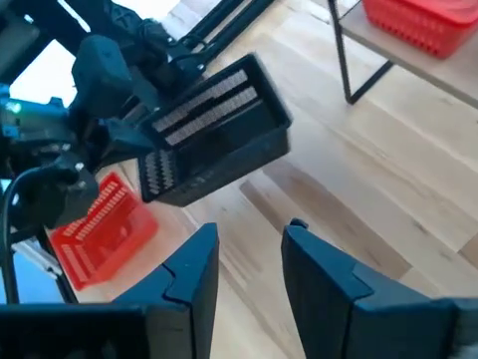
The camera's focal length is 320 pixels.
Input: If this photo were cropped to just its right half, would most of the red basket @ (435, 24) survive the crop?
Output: yes
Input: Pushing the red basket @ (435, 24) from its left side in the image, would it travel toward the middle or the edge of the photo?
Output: the edge
